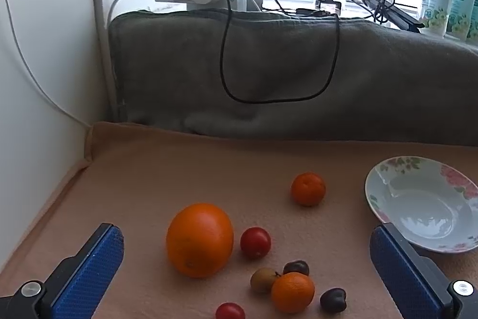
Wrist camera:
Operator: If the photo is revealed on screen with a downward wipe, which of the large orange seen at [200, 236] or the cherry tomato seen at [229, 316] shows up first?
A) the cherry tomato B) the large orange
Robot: B)
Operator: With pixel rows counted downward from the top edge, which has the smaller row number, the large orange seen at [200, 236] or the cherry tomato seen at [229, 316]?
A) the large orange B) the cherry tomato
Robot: A)
